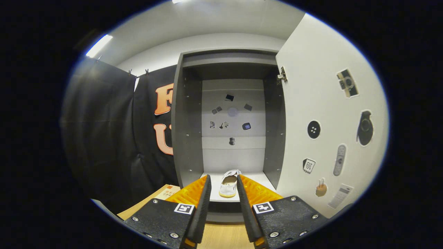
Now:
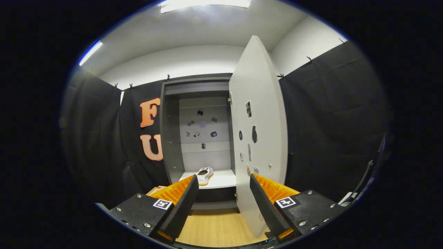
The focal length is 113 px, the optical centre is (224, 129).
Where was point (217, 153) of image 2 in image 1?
[249, 152]
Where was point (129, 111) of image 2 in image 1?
[144, 98]
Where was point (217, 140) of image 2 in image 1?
[251, 135]
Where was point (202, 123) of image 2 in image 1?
[232, 112]
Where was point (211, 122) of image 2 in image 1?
[244, 110]
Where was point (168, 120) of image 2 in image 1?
[186, 106]
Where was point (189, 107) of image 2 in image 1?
[215, 89]
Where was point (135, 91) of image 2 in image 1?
[151, 77]
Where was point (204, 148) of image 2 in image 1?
[233, 144]
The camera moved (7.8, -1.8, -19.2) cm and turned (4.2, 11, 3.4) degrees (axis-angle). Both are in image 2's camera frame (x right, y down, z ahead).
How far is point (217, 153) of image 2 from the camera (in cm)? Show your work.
Match in image 1: (249, 152)
Lens distortion: too large to triangulate
Estimated depth ≈ 78.7 cm
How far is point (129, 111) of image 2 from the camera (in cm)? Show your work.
Match in image 1: (144, 98)
Lens distortion: too large to triangulate
Estimated depth ≈ 95.8 cm
